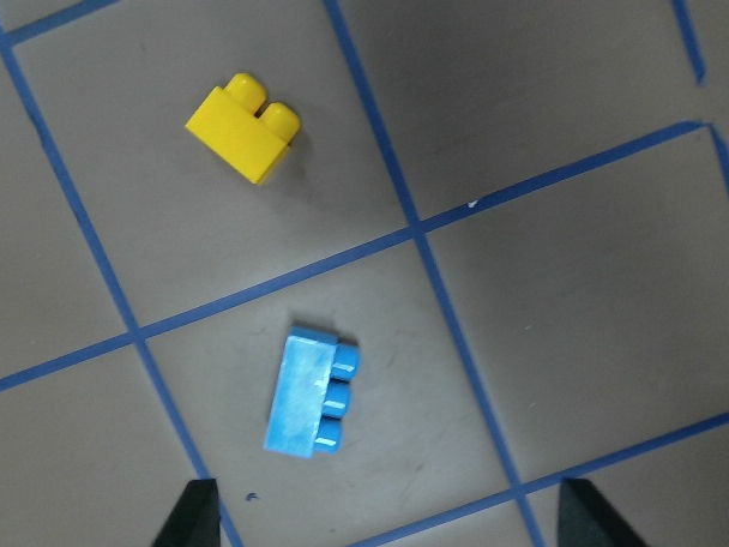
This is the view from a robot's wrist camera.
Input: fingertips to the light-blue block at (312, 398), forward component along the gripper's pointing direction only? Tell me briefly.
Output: 25.9 centimetres more.
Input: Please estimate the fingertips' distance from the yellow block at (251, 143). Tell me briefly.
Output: Looks like 29.4 centimetres.
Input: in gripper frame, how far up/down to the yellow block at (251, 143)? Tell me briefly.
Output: Shift 13.4 centimetres up.
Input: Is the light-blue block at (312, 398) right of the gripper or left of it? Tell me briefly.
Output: Left, as far as I can tell.
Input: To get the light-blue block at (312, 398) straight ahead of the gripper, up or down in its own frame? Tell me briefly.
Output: You'd move down.
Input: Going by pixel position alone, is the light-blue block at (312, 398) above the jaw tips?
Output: Yes.
